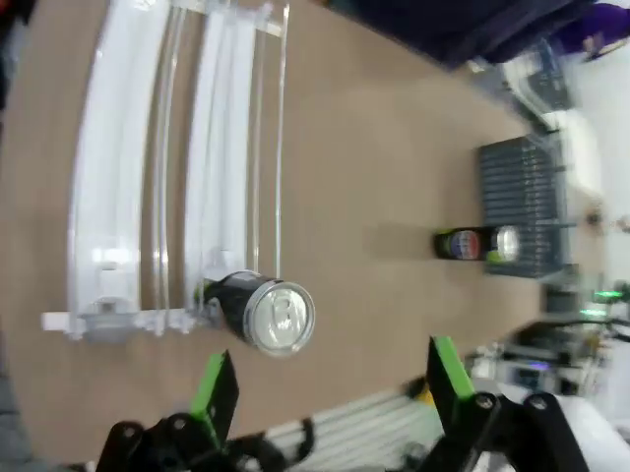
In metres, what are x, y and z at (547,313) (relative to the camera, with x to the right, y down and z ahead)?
(1.648, 0.506, 2.137)

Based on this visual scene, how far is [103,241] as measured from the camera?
30.0cm

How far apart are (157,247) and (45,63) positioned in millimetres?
233

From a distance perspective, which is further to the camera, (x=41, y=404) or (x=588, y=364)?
(x=588, y=364)

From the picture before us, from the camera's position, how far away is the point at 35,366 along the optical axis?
0.861 feet

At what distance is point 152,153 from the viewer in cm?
33.1

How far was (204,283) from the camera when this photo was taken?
0.36m

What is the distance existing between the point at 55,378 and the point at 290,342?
0.25 m

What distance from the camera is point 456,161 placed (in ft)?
2.13

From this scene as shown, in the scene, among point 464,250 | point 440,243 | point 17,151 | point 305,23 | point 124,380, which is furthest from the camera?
point 440,243

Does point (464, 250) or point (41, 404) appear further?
point (464, 250)

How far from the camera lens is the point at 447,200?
24.65 inches

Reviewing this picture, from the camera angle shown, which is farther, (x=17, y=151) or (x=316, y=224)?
(x=316, y=224)

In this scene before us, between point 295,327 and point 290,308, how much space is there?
1.6 centimetres

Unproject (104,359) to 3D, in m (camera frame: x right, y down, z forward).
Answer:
(-0.214, 0.119, 0.306)

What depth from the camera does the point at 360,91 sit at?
50.5 cm

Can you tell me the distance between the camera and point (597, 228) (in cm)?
214.3

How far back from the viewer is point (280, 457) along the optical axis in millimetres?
565

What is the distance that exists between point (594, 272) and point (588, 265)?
0.22m

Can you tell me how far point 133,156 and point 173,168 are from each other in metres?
0.04

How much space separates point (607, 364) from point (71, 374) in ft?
9.35

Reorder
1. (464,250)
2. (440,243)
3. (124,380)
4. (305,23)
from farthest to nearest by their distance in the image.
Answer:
1. (440,243)
2. (464,250)
3. (305,23)
4. (124,380)

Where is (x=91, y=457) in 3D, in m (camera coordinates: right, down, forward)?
(-0.247, 0.238, 0.286)
